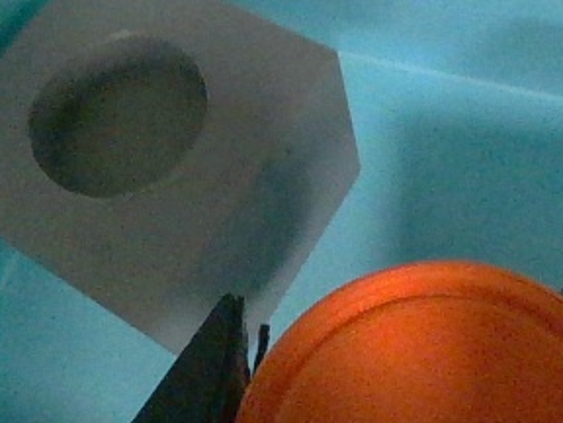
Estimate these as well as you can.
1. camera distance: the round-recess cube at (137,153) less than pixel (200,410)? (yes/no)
No.
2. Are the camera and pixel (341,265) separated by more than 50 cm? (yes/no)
No.
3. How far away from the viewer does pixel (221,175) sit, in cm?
19.9
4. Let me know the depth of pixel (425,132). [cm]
28.3
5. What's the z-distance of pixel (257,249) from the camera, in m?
0.222
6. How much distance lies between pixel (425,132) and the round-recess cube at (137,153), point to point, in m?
0.116
